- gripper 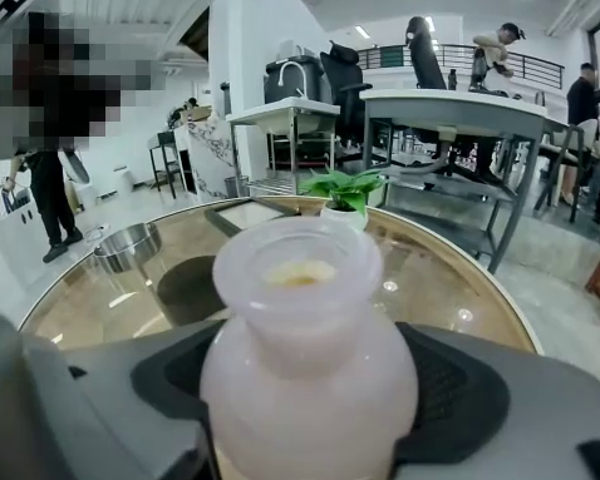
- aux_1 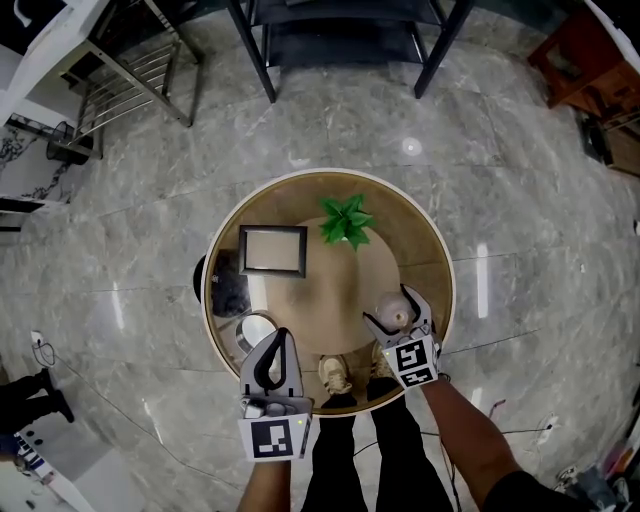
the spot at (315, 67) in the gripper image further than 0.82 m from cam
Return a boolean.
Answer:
True
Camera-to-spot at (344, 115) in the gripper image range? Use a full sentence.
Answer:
The spot at (344, 115) in the gripper image lies at roughly 1.11 m from the camera.
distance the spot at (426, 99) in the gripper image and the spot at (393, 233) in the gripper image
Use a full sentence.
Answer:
The distance from the spot at (426, 99) in the gripper image to the spot at (393, 233) in the gripper image is 0.60 m.
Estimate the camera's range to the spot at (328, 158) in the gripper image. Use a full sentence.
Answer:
The z-distance from the camera to the spot at (328, 158) in the gripper image is 1.61 m.
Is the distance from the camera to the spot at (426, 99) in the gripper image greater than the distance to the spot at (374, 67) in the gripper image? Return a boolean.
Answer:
False
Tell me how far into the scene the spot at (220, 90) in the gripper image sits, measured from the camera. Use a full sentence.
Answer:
The distance from the camera to the spot at (220, 90) in the gripper image is 1.86 m.
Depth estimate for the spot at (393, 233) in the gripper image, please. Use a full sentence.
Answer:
The camera depth at the spot at (393, 233) in the gripper image is 0.29 m.
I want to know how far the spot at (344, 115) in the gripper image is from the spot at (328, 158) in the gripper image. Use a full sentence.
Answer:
A straight line from the spot at (344, 115) in the gripper image to the spot at (328, 158) in the gripper image would be 0.51 m long.
